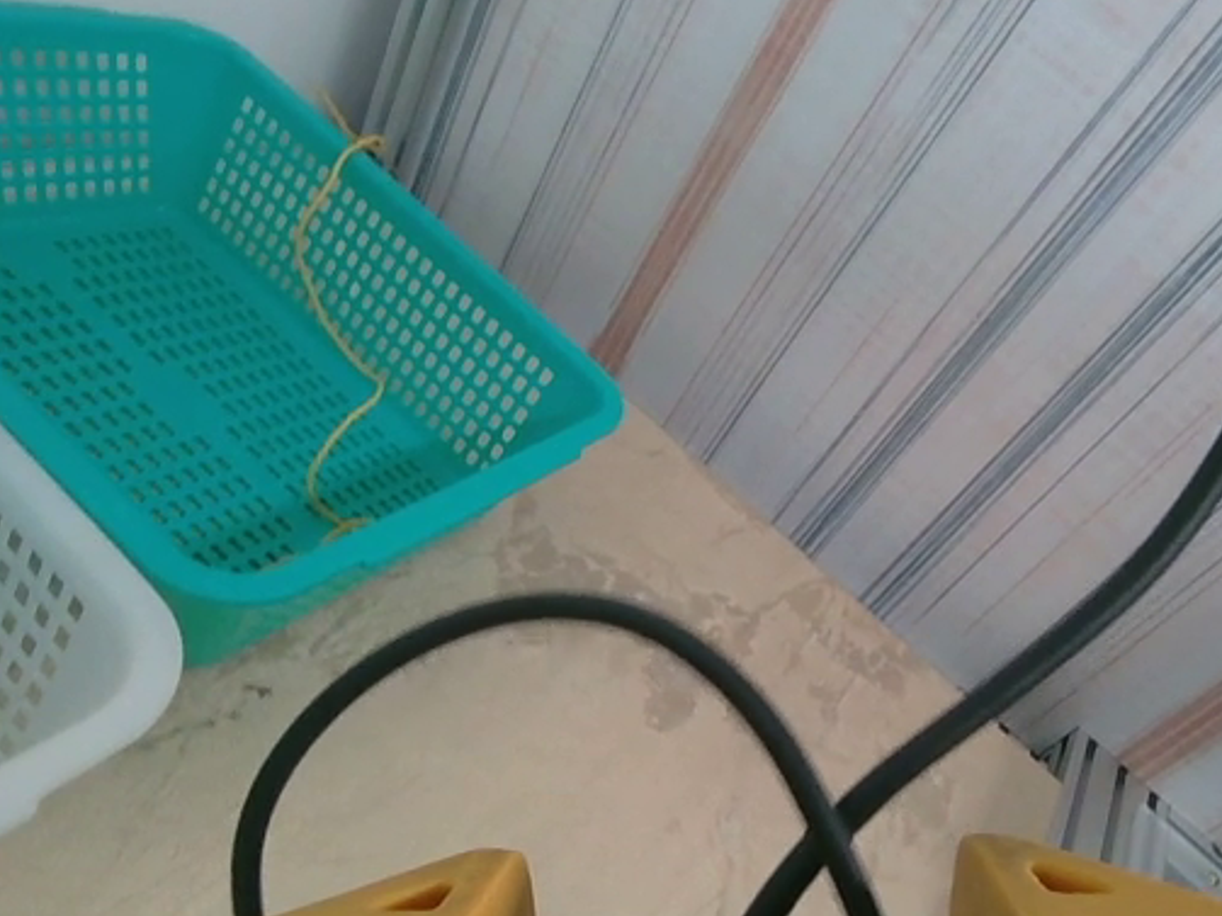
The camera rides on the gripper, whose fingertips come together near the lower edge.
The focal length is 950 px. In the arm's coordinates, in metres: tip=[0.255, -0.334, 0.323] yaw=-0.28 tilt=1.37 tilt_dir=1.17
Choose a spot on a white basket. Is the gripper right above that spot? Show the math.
White basket: pixel (69, 640)
Where the gripper would land: below the image
Offset right in the image ≈ -0.121 m
Offset up in the image ≈ 0.159 m
Image right, in the arm's axes = (cos(yaw), sin(yaw)) = (cos(-0.28), sin(-0.28)) = (0.961, -0.276)
Image up, in the arm's axes = (-sin(yaw), cos(yaw)) = (0.276, 0.961)
Move = offset right × image right + offset up × image up = -0.121 × (0.961, -0.276) + 0.159 × (0.276, 0.961) = (-0.072, 0.186) m
Goal = tip + move = (0.255, -0.334) + (-0.072, 0.186) = (0.183, -0.148) m
Length of the move = √((-0.072)² + 0.186²) = 0.199 m
Lined up (within 0.02 m)? 0.199 ≥ 0.02, so no
